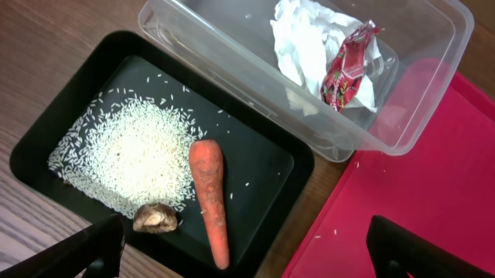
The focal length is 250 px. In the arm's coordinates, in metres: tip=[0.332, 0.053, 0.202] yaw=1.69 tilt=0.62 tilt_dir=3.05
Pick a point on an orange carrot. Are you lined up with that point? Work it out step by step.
Orange carrot: at (210, 196)
Spot straight below the gripper: (220, 194)
Gap right in the image ~ -0.011 m
Gap up in the image ~ -0.002 m
Image right, in the arm's axes = (cos(yaw), sin(yaw)) = (cos(1.69), sin(1.69)) = (-0.119, 0.993)
Image up, in the arm's axes = (-sin(yaw), cos(yaw)) = (-0.993, -0.119)
Move = gap right * image right + gap up * image up = -0.011 * (-0.119, 0.993) + (-0.002) * (-0.993, -0.119) = (0.003, -0.011) m
Goal = tip + move = (0.332, 0.053) + (0.003, -0.011) = (0.335, 0.042) m
Length of the move = sqrt(0.003**2 + (-0.011)**2) = 0.011 m
Lined up (within 0.02 m)? 0.011 < 0.02, so yes
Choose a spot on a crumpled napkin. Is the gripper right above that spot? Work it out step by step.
Crumpled napkin: at (310, 42)
Spot straight below the gripper: (220, 194)
Gap right in the image ~ 0.098 m
Gap up in the image ~ 0.177 m
Image right, in the arm's axes = (cos(yaw), sin(yaw)) = (cos(1.69), sin(1.69)) = (-0.119, 0.993)
Image up, in the arm's axes = (-sin(yaw), cos(yaw)) = (-0.993, -0.119)
Move = gap right * image right + gap up * image up = 0.098 * (-0.119, 0.993) + 0.177 * (-0.993, -0.119) = (-0.187, 0.076) m
Goal = tip + move = (0.332, 0.053) + (-0.187, 0.076) = (0.145, 0.129) m
Length of the move = sqrt((-0.187)**2 + 0.076**2) = 0.202 m
Lined up (within 0.02 m)? 0.202 >= 0.02, so no
